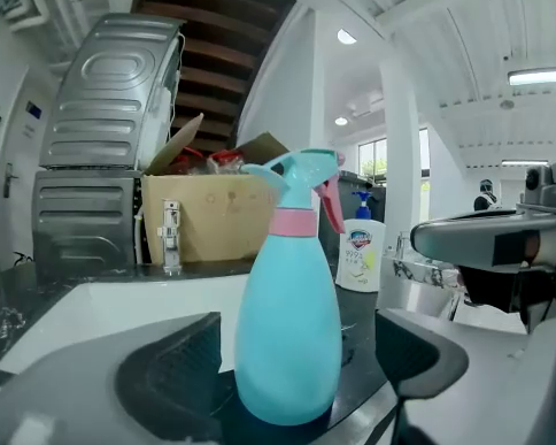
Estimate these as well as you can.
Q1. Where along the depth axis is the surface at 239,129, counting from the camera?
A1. It's about 228.6 centimeters away.

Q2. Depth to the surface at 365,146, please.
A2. The camera is 669.8 centimeters from the surface at 365,146.

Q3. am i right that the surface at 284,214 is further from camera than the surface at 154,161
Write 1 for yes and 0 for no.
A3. 0

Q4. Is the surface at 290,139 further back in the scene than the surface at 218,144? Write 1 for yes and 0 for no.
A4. 0

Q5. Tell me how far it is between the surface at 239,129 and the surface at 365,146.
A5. roughly 651.7 centimeters

